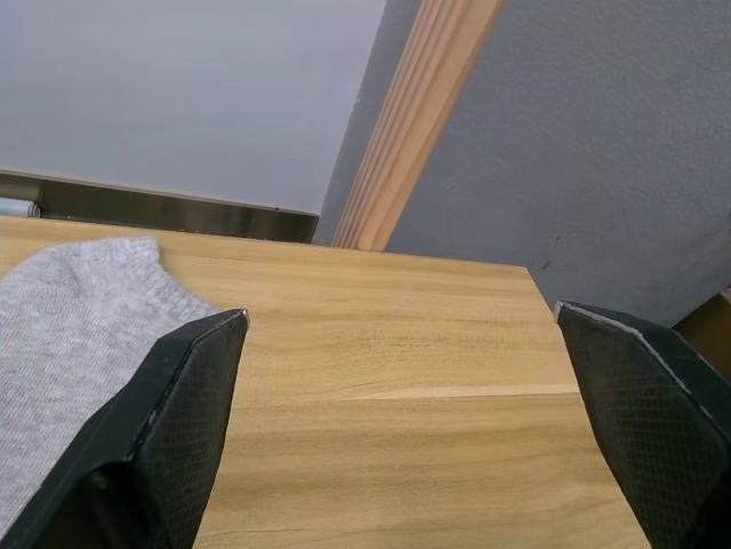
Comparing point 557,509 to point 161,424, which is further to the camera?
point 557,509

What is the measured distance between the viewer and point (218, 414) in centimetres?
8.6

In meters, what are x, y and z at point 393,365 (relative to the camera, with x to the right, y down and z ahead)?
(0.013, 0.045, 0.215)

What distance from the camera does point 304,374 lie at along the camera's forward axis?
7.86 inches

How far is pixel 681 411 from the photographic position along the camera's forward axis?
0.064 m

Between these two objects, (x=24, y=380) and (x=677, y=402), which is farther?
(x=24, y=380)

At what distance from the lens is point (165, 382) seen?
67mm

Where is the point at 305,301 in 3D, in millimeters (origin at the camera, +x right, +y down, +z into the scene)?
(-31, 15, 232)

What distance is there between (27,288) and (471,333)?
0.693 feet

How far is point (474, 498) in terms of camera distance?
7.05 inches

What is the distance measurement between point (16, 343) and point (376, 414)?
14.6 cm

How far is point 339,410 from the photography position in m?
0.191

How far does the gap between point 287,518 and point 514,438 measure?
10.7 cm

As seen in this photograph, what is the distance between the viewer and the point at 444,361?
0.225 meters

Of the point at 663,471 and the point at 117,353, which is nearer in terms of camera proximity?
the point at 663,471

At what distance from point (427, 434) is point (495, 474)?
1.28 inches

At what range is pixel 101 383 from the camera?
17.1 cm
